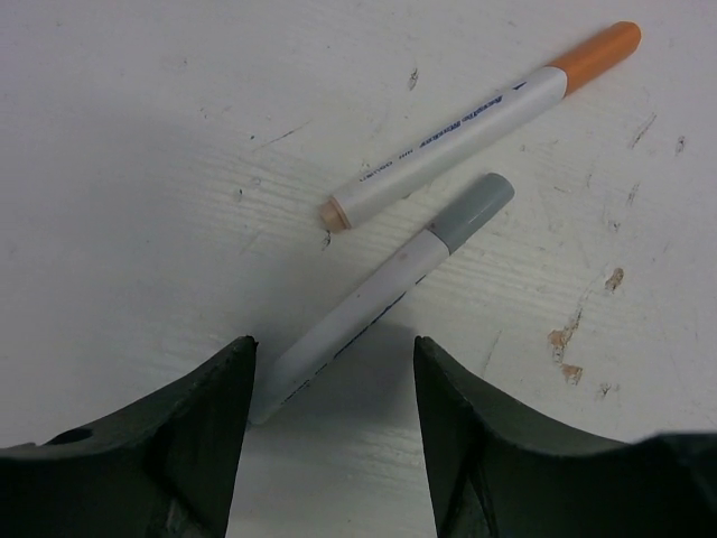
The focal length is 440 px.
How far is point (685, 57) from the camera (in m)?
0.154
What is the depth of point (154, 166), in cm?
14.3
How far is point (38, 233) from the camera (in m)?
0.142
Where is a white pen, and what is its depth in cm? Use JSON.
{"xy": [459, 221], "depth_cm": 15.0}
